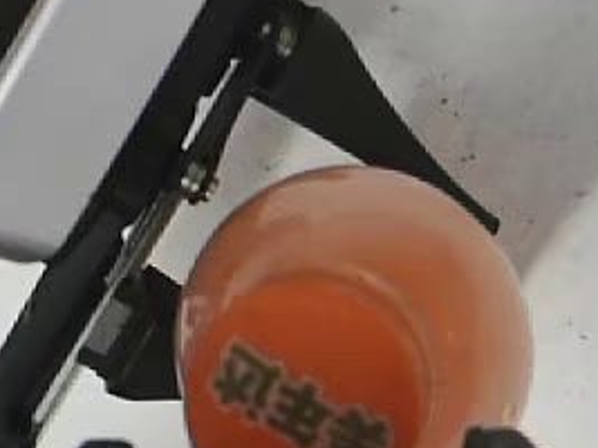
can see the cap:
Yes
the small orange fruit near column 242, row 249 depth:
Not visible
